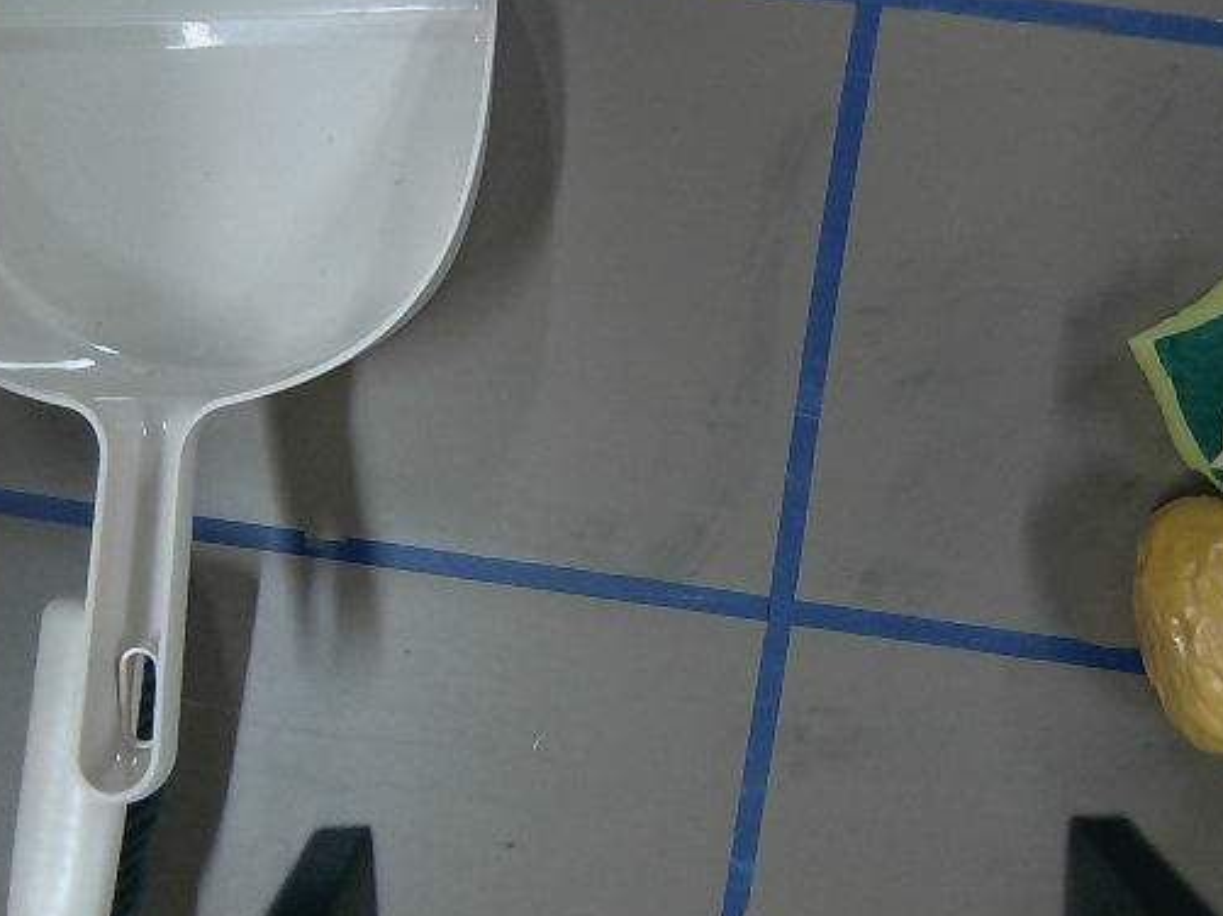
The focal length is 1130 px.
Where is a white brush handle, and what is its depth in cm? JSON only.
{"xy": [69, 827], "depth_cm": 39.7}
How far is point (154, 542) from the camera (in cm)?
38.5
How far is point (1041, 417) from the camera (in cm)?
42.8
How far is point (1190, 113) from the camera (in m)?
0.418
